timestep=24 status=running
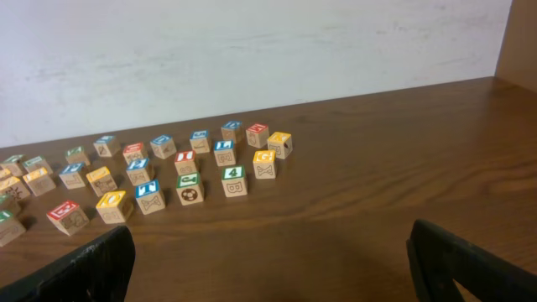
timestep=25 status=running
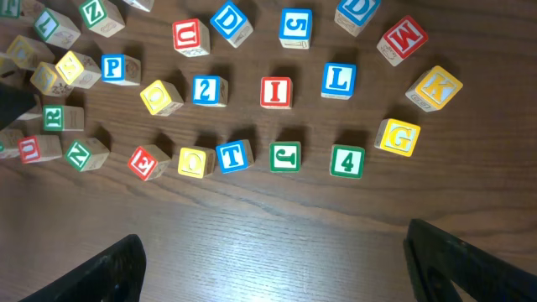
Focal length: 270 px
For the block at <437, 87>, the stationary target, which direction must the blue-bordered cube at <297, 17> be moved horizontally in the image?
right

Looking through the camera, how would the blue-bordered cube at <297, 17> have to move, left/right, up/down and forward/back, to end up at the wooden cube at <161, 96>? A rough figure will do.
15 cm to the left, 7 cm down and 3 cm forward

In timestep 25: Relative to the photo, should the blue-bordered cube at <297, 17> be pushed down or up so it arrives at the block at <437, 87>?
down

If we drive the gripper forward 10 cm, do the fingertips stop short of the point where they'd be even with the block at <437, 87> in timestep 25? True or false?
true

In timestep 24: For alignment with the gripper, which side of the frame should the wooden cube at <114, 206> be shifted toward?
right

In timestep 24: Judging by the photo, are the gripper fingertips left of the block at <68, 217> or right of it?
right

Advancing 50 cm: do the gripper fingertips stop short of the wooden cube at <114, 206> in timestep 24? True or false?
false

